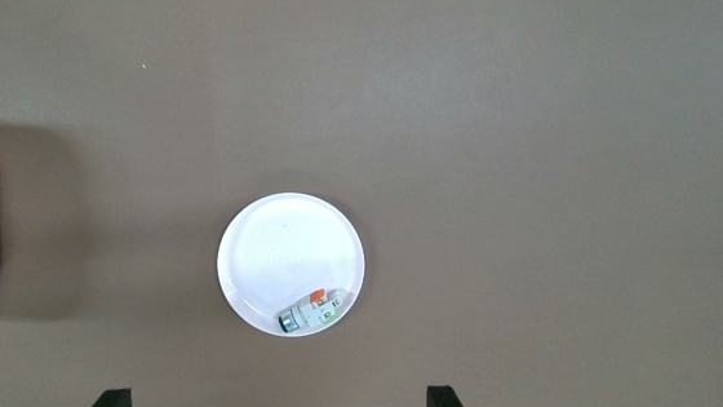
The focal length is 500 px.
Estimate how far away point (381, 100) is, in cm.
61.0
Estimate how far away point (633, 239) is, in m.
0.63
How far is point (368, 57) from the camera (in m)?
0.60
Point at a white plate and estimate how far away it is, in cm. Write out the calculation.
Location: (291, 252)
Edges: (217, 264), (364, 264)
Size in pixels = 364 - 217 = 147 px
Real size ≈ 18.5 cm
Distance from the camera = focal length · real size / size in pixels = 500 · 18.5 / 147 = 62.9 cm
